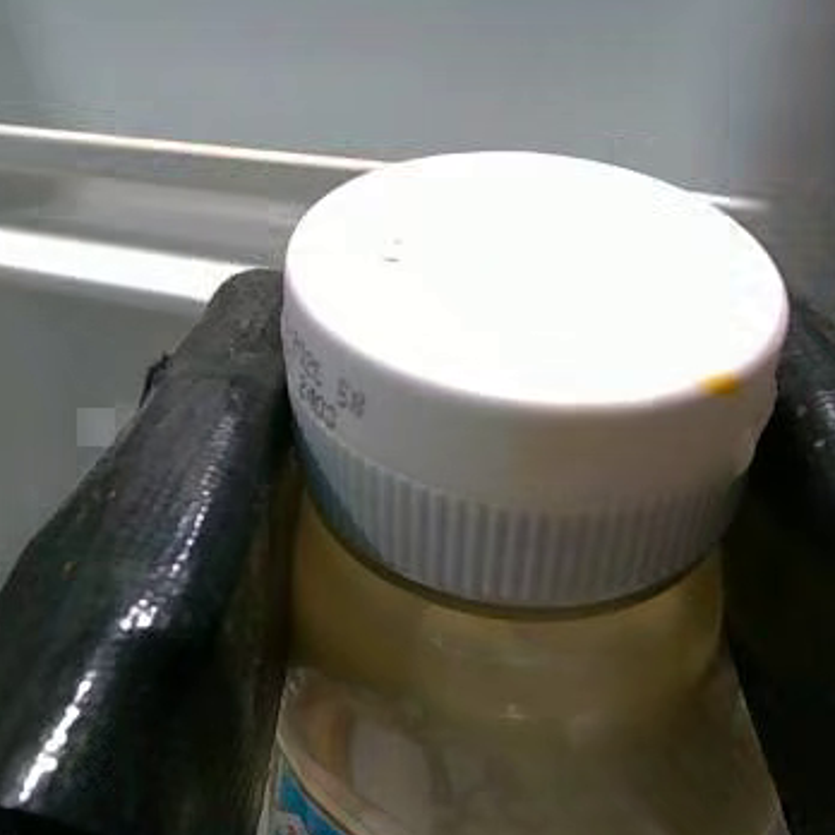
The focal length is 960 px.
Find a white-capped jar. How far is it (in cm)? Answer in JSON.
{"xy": [531, 339], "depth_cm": 6.2}
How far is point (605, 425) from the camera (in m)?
0.057
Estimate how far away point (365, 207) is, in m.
0.077
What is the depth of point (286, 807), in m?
0.081
